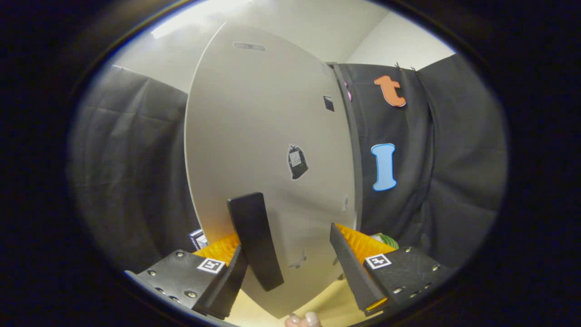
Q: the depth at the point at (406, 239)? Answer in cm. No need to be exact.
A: 73 centimeters
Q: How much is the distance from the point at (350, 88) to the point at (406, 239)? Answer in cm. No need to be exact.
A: 121 centimeters
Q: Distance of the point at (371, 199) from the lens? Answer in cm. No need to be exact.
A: 75 centimeters
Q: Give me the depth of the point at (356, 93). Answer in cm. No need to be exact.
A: 67 centimeters
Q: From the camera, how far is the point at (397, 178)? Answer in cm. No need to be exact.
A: 69 centimeters
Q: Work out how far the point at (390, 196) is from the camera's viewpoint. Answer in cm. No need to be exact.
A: 72 centimeters
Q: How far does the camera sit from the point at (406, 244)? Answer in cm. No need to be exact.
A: 73 centimeters
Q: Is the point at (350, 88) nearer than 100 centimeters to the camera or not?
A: yes
